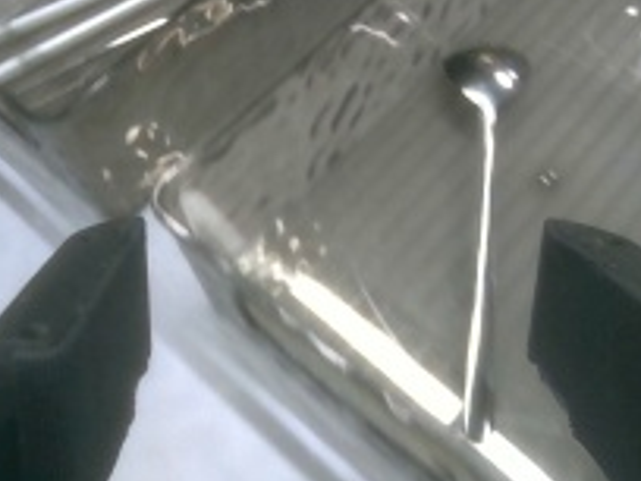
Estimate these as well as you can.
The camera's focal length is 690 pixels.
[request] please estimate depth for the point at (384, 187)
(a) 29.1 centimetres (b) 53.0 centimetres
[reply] a
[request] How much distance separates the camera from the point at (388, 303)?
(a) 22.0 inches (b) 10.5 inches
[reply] b
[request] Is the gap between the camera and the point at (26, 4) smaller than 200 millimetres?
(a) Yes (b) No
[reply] b
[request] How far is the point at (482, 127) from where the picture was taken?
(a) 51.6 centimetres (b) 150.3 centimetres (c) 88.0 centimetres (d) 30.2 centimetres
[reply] d
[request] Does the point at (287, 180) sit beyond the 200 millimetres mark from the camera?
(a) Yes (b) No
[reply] a
